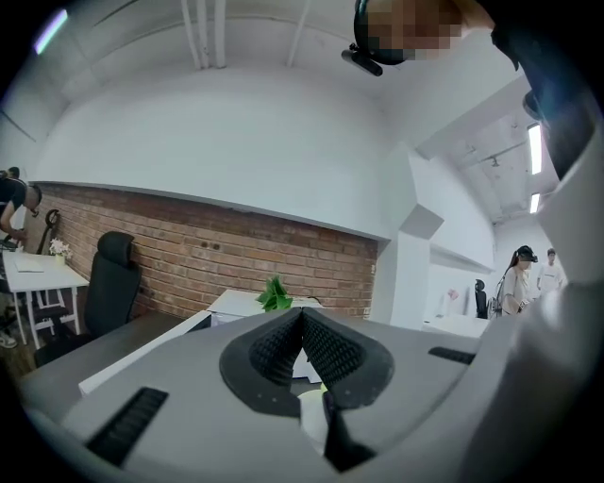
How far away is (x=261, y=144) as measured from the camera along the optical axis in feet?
2.372

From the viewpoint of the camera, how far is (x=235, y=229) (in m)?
0.759

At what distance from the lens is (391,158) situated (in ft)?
3.005

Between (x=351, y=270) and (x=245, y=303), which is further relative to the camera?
(x=351, y=270)

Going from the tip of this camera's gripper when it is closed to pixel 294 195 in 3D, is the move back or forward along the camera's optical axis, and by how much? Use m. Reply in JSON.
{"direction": "forward", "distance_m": 0.625}

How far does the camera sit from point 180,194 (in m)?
0.593

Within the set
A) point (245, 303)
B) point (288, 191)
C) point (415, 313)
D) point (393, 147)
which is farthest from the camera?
point (393, 147)

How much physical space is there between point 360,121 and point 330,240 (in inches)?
44.14

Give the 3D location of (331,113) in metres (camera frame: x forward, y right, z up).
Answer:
(0.912, 0.250, 1.025)

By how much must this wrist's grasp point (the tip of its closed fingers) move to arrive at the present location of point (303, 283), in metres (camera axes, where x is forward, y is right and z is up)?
(0.711, 0.008, -0.205)

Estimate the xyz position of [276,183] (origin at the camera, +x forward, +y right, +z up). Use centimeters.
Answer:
(71.6, -13.1, 30.0)

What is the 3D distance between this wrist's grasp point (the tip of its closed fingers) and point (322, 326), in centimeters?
2.9

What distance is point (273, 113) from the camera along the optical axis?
0.773m

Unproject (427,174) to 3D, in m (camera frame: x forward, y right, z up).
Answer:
(0.799, 0.944, 0.495)

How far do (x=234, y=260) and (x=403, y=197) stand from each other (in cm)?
111.5

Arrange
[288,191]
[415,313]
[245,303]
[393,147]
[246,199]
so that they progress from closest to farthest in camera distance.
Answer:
1. [245,303]
2. [246,199]
3. [288,191]
4. [415,313]
5. [393,147]

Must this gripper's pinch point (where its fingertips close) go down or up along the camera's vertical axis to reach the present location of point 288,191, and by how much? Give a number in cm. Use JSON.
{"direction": "up", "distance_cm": 30.8}

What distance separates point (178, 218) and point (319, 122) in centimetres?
113.8

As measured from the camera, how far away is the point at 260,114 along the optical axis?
0.748 m

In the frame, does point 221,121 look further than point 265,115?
No

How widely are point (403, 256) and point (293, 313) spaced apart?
38.80 inches

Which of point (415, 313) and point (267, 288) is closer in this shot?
point (267, 288)

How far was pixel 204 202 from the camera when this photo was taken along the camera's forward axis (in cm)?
67.3

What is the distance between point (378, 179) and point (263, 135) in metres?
0.845

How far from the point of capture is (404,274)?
2.612ft

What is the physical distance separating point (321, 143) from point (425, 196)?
2.530ft

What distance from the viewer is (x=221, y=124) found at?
0.672 m
